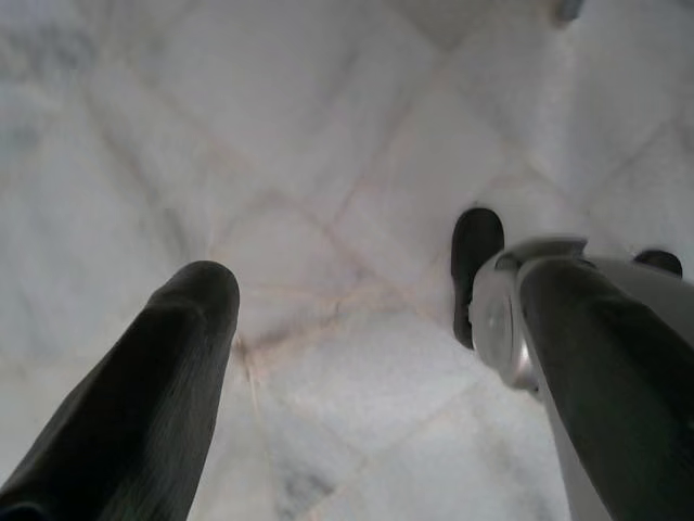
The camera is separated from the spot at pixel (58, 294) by 62.7 cm.
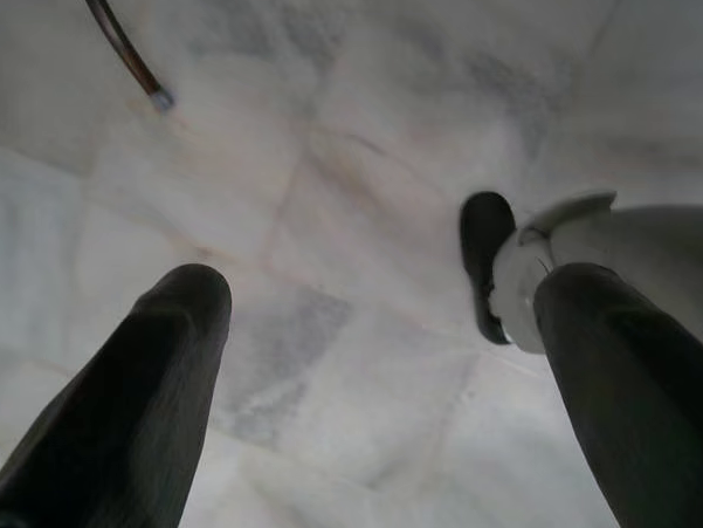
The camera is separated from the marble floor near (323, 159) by 58.4 cm.
